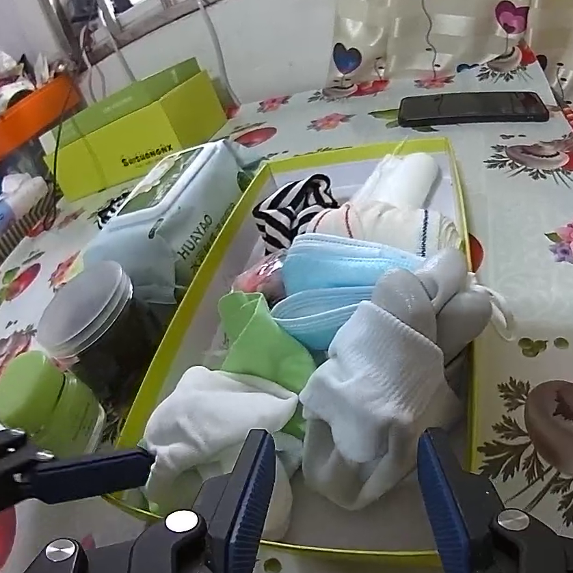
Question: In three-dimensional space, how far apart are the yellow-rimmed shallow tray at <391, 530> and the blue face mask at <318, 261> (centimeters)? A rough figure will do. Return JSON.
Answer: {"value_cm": 12}

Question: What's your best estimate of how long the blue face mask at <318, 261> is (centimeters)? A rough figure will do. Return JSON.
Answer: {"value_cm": 6}

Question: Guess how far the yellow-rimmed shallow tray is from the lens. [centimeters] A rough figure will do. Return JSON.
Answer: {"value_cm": 15}

